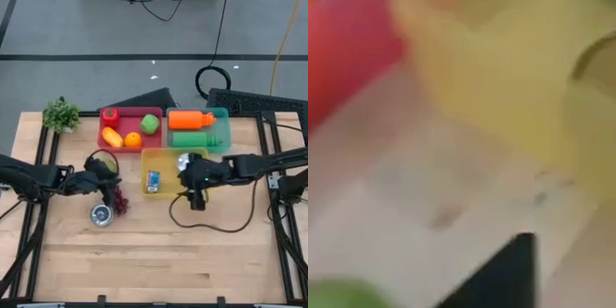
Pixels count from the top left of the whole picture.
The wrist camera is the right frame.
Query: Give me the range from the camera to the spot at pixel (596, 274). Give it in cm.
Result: I'd estimate 21.6 cm.
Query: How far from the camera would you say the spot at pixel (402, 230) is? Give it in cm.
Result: Roughly 23.0 cm from the viewpoint.
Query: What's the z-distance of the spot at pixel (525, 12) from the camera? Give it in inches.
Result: About 12.0 in.
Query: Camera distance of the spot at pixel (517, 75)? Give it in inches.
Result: Its depth is about 7.8 in.
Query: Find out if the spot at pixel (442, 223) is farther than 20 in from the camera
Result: No
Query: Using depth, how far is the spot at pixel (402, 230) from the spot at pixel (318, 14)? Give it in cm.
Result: Roughly 9.2 cm in a straight line.
